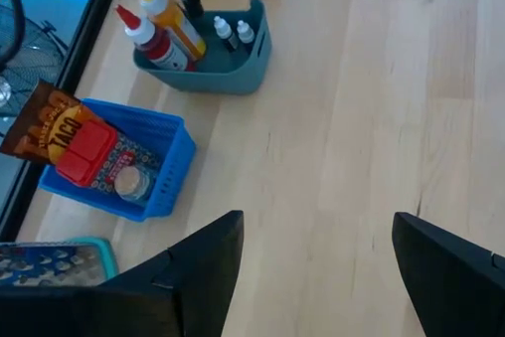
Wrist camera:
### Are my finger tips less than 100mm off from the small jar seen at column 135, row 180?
no

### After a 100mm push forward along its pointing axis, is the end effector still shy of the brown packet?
yes

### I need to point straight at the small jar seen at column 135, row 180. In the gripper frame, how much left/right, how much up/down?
left: 163mm, then down: 65mm

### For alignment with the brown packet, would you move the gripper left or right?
left

